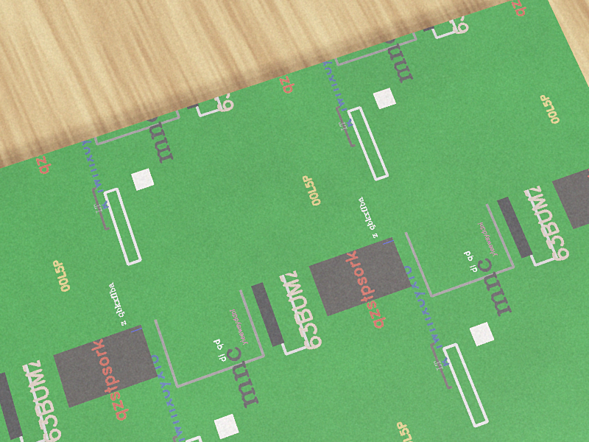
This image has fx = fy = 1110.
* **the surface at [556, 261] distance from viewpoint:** 15.1 inches
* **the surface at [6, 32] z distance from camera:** 16.6 inches
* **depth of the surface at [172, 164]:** 15.5 inches
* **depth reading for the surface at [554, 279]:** 15.1 inches
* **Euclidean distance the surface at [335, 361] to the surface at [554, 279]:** 3.2 inches
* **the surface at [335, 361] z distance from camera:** 14.7 inches
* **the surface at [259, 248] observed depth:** 15.1 inches
